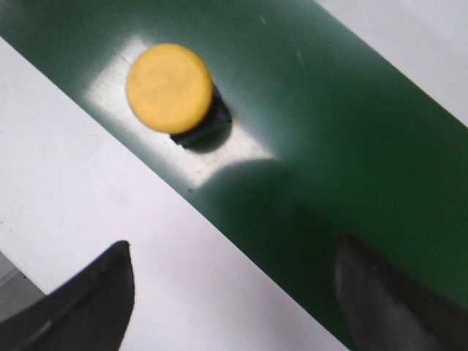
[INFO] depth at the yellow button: 17.3cm
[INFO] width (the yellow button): 4.3cm
